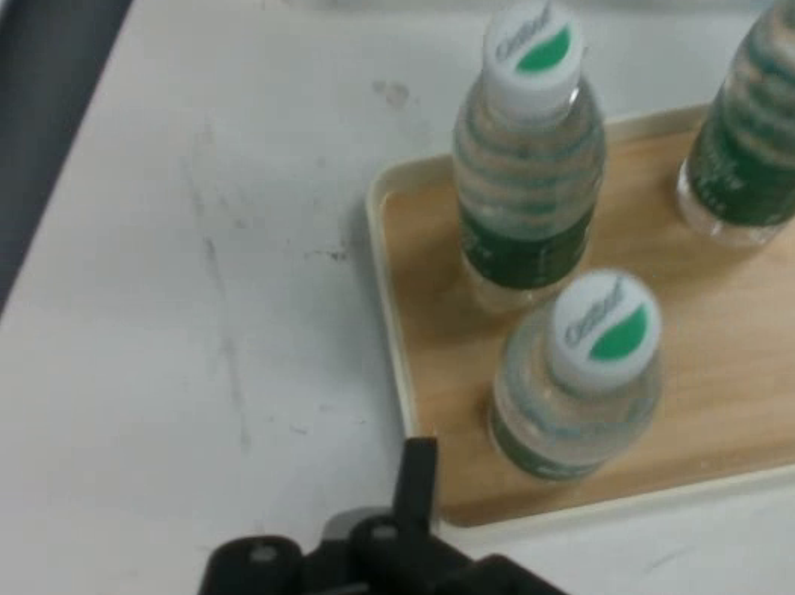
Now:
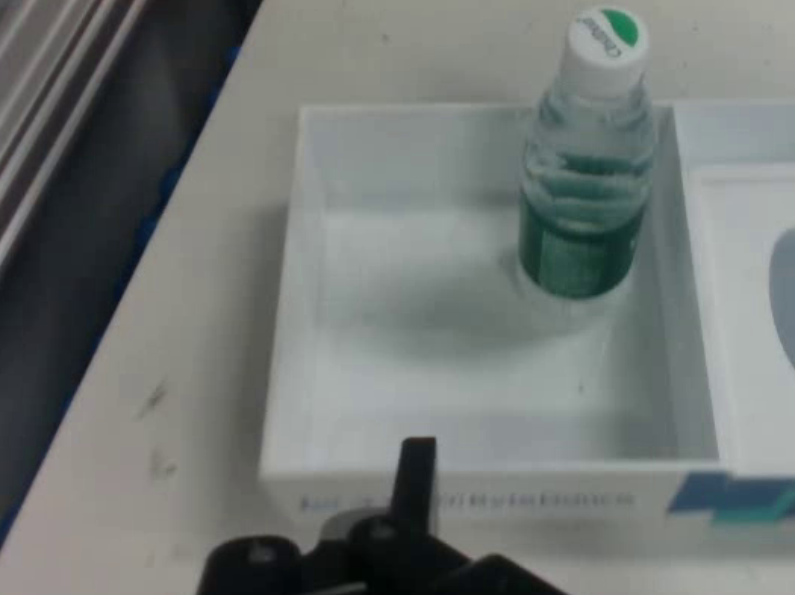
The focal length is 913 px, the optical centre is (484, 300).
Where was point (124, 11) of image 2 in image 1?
out of view
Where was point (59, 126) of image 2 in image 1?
out of view
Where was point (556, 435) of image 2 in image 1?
out of view
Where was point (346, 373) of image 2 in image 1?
out of view
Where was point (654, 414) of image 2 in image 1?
out of view
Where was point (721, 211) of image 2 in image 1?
out of view
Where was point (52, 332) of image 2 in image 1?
out of view
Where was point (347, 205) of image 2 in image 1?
out of view
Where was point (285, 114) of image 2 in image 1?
out of view
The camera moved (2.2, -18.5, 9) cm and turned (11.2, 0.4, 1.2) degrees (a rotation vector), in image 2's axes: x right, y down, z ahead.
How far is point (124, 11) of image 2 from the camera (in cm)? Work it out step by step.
In image 1: out of view, so can't triangulate
Estimated depth ≈ 65.1 cm
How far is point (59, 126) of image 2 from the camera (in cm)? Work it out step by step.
In image 1: out of view, so can't triangulate
Estimated depth ≈ 58.5 cm
